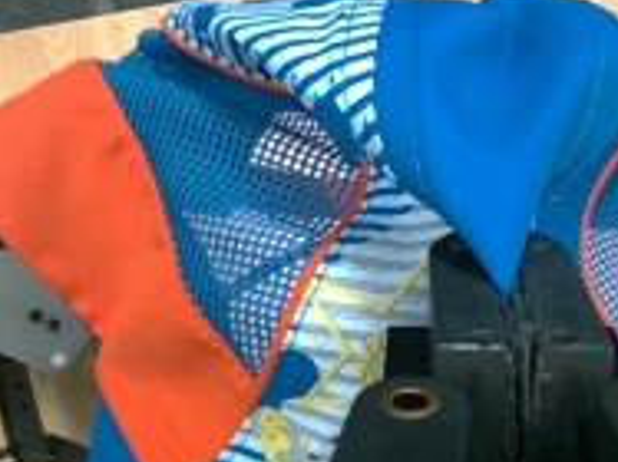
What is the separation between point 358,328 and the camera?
0.133 m

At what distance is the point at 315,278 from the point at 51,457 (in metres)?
0.244

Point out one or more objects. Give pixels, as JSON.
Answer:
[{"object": "cloth", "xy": [510, 94]}]

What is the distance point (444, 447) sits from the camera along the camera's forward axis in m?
0.064

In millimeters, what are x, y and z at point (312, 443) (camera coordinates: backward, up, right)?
(-132, -39, 1)

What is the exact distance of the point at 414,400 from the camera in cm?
7.3

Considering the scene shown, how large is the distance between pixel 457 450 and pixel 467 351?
0.74 inches

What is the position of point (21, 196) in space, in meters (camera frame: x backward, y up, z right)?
(-0.173, 0.008, -0.063)

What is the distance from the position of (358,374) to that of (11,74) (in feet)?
1.312

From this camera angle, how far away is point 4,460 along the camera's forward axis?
332 millimetres

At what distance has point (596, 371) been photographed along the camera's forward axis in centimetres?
7.7

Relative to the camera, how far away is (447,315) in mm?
88

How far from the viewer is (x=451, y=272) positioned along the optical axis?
0.100m

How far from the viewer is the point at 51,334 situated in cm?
27.7

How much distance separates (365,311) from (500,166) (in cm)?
4.3
